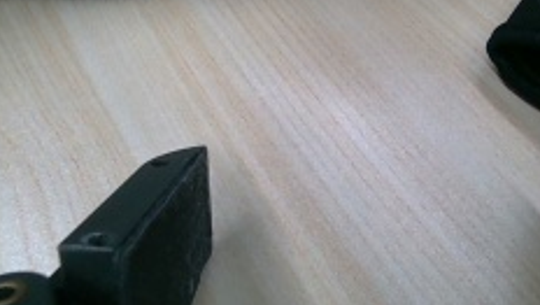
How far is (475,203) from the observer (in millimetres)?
106

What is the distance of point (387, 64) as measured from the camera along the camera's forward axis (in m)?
0.126

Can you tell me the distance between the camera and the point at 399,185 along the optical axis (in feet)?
0.363

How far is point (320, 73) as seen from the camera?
0.418 ft

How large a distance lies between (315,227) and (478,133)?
0.146 feet

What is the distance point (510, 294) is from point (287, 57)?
7.7 centimetres

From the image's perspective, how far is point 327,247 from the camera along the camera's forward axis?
4.18 inches

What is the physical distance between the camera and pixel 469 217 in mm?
105

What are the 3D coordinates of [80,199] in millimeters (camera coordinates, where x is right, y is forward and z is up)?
(-42, 119, -10)

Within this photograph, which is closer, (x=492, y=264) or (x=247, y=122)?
(x=492, y=264)

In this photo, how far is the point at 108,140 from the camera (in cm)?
12.6

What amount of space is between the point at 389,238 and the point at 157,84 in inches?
2.72

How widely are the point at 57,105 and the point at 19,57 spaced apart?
2.1 centimetres

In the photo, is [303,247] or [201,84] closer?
[303,247]

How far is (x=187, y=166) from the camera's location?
79 mm

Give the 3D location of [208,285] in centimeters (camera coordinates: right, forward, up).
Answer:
(-1.2, 10.6, -2.7)

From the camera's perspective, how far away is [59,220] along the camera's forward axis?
117 mm

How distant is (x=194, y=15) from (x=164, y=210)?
0.085m

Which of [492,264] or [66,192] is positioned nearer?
[492,264]

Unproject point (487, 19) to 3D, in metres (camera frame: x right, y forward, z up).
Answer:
(0.059, 0.129, 0.036)

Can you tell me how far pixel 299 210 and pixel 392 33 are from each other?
0.055 meters
